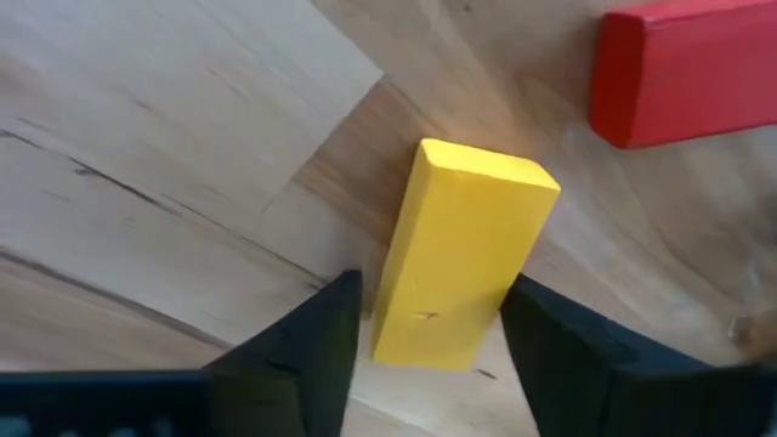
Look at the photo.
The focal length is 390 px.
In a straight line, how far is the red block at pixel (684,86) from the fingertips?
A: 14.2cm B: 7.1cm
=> B: 7.1cm
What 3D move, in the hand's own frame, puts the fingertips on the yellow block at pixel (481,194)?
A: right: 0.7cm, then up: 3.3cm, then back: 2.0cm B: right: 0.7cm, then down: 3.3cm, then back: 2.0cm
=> A: right: 0.7cm, then up: 3.3cm, then back: 2.0cm
